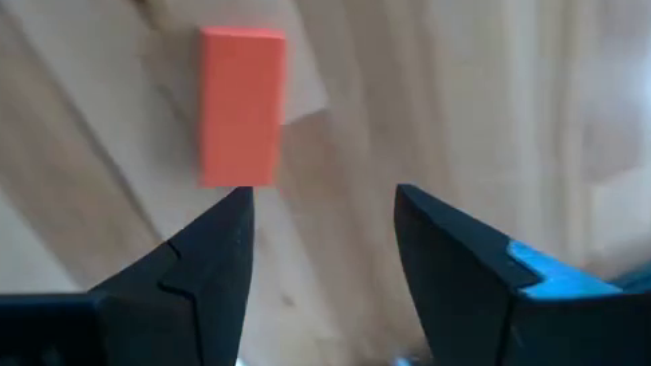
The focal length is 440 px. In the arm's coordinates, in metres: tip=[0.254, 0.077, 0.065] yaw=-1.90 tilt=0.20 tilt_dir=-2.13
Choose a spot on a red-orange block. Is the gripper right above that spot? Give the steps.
Red-orange block: pixel (243, 51)
Spot straight below the gripper: (284, 113)
Gap right in the image: about -0.015 m
Gap up in the image: about 0.025 m
Image right, in the arm's axes = (cos(yaw), sin(yaw)) = (cos(-1.90), sin(-1.90)) = (-0.323, -0.946)
Image up, in the arm's axes = (-sin(yaw), cos(yaw)) = (0.946, -0.323)
Move = gap right * image right + gap up * image up = -0.015 * (-0.323, -0.946) + 0.025 * (0.946, -0.323) = (0.028, 0.006) m
Target = tip + move = (0.254, 0.077) + (0.028, 0.006) = (0.282, 0.083) m
Length of the move = sqrt(0.028^2 + 0.006^2) = 0.029 m
Lined up (within 0.02 m)? 0.029 >= 0.02, so no
